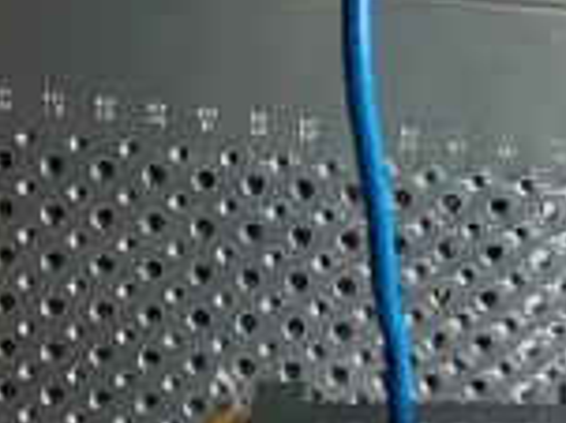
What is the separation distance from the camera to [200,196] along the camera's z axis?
46.7cm

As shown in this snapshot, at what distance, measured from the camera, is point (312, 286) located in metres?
0.472

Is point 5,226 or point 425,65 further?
point 5,226

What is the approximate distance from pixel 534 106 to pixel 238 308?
14.9 cm

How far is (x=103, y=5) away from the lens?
45.2cm

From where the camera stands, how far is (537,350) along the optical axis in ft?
1.542

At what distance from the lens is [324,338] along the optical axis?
477 mm

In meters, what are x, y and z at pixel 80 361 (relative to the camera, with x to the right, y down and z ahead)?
(-0.085, 0.064, 0.491)

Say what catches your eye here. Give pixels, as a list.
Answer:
- cable (372,144)

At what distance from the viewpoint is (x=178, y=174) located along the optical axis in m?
0.466

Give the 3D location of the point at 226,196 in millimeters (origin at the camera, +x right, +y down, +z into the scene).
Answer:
(-23, -6, 466)

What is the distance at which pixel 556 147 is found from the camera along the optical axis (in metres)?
0.447

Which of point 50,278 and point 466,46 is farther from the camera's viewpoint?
point 50,278

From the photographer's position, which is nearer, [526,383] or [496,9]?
[496,9]

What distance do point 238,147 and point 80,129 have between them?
62 mm

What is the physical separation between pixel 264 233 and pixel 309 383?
6.9 cm

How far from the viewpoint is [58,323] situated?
48.8 cm

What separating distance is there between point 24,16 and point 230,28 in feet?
0.259
